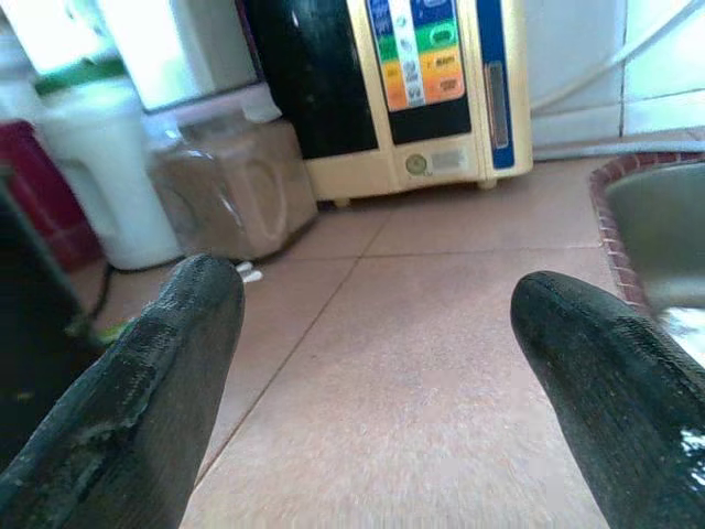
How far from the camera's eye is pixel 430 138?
399 mm

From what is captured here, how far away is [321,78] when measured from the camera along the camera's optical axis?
1.327 feet

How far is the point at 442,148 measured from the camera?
0.400 meters

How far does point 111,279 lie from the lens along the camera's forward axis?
1.499 feet

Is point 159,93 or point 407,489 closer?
point 407,489

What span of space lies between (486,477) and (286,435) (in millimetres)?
96

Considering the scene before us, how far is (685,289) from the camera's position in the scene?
43.7 cm

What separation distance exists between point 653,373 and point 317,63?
39.9 centimetres

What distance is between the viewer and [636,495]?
0.063 meters

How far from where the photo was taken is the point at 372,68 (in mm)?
385

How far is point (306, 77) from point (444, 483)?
359 mm

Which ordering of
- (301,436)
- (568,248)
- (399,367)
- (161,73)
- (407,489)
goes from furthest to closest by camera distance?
(161,73) → (568,248) → (399,367) → (301,436) → (407,489)

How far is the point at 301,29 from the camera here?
390 millimetres

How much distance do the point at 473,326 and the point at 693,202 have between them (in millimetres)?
320

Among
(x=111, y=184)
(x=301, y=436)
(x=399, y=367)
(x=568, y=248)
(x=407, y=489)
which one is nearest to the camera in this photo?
(x=407, y=489)

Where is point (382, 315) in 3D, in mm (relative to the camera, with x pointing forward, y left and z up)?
(290, -20, -34)

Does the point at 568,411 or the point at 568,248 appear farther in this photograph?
the point at 568,248

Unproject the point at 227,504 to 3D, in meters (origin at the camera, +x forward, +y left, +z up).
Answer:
(0.190, 0.054, -0.104)

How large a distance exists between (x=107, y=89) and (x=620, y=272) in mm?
437

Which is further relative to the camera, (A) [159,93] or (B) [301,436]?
(A) [159,93]

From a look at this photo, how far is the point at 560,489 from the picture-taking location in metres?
0.161

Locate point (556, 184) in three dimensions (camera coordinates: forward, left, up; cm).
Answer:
(41.6, -19.4, 7.6)

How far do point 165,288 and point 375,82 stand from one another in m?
0.353
